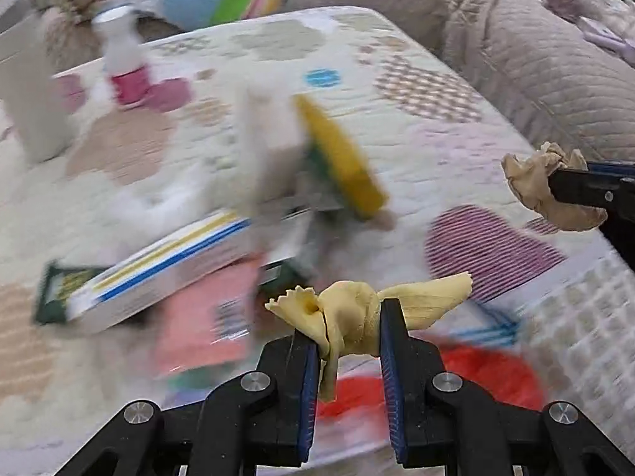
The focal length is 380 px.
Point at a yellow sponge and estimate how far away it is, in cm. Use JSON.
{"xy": [338, 154], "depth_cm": 24.4}
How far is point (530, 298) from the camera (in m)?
0.261
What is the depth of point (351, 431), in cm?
17.1
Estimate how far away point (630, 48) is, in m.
0.828
